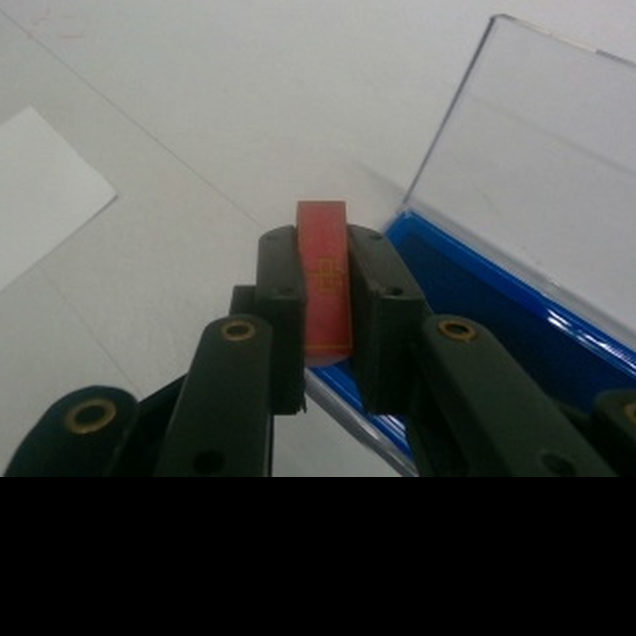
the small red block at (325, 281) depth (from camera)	3.7 inches.
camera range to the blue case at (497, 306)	7.0 inches.
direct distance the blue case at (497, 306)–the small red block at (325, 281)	4.4 inches.
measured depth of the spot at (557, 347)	6.7 inches.
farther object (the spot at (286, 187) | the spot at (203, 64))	The spot at (203, 64).
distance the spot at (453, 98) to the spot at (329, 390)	7.0 inches.
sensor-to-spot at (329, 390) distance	6.5 inches.
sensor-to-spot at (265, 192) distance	8.8 inches.
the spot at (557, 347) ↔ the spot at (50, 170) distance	10.5 inches.
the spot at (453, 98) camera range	9.9 inches.
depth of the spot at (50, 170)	9.3 inches.
